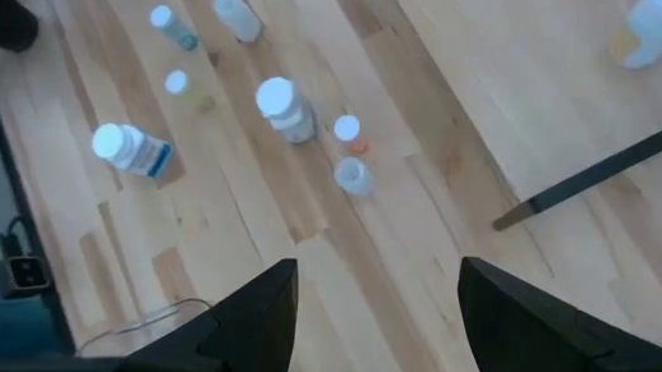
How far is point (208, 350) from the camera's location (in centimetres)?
6.0

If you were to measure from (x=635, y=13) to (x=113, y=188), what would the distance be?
0.566 metres

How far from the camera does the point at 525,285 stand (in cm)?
8.6

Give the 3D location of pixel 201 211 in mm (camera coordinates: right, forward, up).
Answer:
(-158, 511, -32)

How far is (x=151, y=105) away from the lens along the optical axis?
555 millimetres

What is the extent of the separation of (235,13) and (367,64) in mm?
160

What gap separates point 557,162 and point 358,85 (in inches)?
10.26

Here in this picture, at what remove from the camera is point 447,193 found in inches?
17.47

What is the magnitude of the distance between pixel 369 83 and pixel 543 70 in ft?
0.722

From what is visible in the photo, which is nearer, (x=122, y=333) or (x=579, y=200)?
(x=579, y=200)

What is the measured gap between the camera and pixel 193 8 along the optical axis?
1.854ft

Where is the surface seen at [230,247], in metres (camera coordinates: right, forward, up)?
(-0.119, 0.494, -0.073)

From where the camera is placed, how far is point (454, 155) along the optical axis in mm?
449

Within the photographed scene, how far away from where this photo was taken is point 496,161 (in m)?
0.295

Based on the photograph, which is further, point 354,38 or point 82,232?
point 82,232

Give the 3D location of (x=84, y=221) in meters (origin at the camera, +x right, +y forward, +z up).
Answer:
(-0.324, 0.550, -0.048)

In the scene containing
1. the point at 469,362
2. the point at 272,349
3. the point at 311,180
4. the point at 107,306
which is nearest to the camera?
the point at 272,349

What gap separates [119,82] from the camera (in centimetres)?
57.4

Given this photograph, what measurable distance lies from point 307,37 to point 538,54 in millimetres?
293

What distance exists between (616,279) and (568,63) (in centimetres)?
23.0

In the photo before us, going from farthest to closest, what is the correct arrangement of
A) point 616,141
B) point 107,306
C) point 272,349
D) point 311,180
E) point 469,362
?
point 107,306, point 311,180, point 469,362, point 616,141, point 272,349

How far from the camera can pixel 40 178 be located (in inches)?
22.85

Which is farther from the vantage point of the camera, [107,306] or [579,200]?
[107,306]
